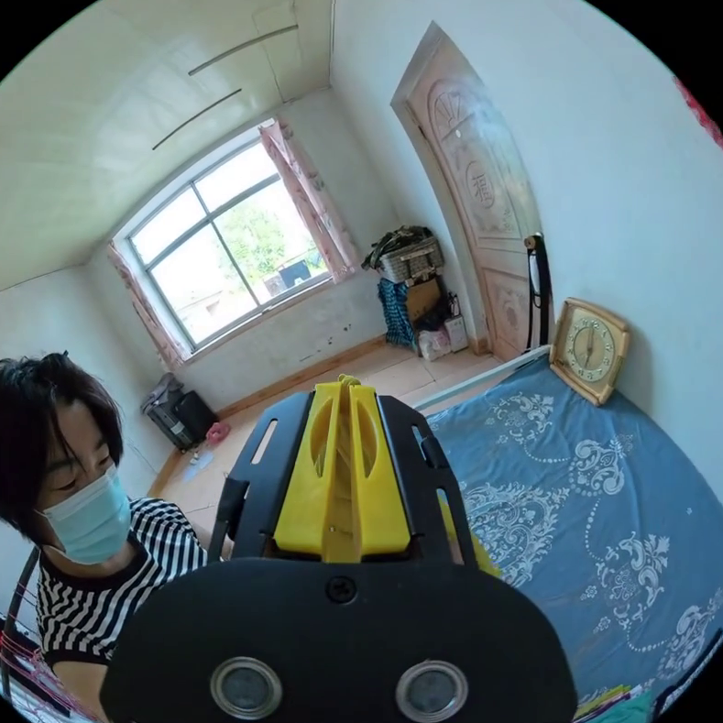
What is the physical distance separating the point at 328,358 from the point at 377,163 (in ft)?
9.471

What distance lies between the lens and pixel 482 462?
1006mm

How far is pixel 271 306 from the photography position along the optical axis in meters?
3.679

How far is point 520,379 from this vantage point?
1.312 metres

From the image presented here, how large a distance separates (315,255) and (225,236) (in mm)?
1419

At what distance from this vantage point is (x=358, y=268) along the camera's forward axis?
3.389 meters

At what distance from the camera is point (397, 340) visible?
138.73 inches

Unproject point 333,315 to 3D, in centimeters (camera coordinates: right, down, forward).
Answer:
(-40.5, -66.8, 367.9)

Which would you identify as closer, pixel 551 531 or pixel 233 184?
pixel 551 531

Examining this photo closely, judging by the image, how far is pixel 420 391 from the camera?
101.04 inches

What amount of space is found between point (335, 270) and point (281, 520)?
353.3 centimetres

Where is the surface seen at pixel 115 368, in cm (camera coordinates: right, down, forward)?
(-400.2, -1.6, 297.1)

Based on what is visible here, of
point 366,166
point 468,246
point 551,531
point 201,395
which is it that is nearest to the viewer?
point 551,531

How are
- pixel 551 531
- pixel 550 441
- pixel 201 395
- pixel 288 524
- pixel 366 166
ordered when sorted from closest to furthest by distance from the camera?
pixel 288 524 < pixel 551 531 < pixel 550 441 < pixel 366 166 < pixel 201 395

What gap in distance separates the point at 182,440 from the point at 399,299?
4.219 m

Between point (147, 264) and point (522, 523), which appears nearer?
point (522, 523)

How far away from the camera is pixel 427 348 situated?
2.898 m

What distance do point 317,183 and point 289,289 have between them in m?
1.573

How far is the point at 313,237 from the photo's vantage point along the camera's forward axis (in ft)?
10.442

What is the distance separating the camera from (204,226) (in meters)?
3.221

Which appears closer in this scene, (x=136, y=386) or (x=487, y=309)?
(x=487, y=309)

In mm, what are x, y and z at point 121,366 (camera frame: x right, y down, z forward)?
(-4004, -56, 3121)

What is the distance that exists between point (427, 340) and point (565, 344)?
5.824 feet
